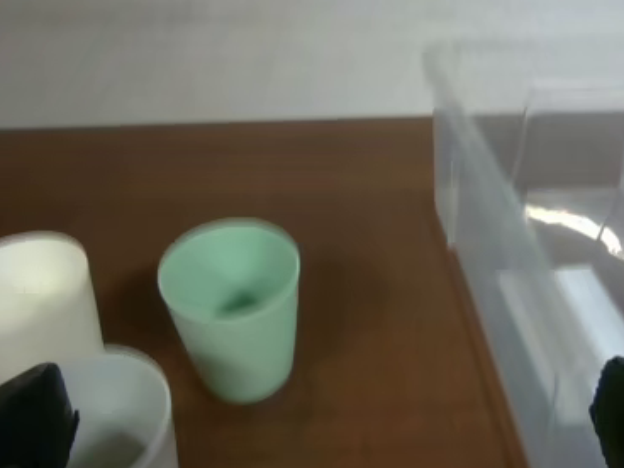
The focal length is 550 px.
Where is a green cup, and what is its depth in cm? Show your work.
Position in the image: (229, 265)
Endpoints: (228, 219), (228, 401)
Apparent span = 401 - 219 = 182 px
Real span ≈ 10.6 cm
Distance = focal length · real span / apparent span = 550 · 10.6 / 182 = 32.0 cm
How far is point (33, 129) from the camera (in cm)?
64.4
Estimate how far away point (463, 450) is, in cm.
30.3
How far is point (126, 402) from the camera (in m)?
0.266
